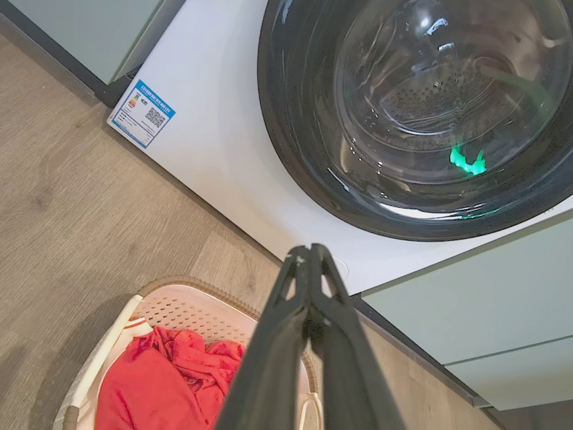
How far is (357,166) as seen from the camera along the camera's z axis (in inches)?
20.40

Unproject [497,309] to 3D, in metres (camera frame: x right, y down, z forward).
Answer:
(0.492, 0.223, 0.737)

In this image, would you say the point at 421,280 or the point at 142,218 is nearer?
the point at 142,218

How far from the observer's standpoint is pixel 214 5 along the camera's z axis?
423 mm

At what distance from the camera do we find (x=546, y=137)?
0.424 m

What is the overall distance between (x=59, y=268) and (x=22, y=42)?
412 millimetres

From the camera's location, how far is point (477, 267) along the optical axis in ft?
2.132

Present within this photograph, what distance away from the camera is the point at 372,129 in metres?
0.497

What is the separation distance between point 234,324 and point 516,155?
472 mm

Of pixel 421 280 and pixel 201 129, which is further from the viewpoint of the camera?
pixel 421 280

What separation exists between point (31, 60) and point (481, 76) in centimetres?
71.6

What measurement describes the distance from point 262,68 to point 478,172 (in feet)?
1.146

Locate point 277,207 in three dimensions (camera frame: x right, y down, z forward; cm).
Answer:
(-1.6, -1.4, 63.7)

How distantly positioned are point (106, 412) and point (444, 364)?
92.8 cm

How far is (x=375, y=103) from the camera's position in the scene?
0.476 metres

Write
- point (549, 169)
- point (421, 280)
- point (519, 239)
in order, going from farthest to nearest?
point (421, 280) > point (519, 239) > point (549, 169)

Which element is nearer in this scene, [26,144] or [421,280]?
[26,144]

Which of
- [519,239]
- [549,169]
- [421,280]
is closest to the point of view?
[549,169]

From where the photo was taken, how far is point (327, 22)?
394mm

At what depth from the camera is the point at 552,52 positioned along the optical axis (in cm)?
37.0

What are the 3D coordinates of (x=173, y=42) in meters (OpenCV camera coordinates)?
(-0.155, -0.237, 0.470)

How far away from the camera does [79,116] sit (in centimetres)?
60.6

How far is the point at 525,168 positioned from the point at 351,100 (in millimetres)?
272
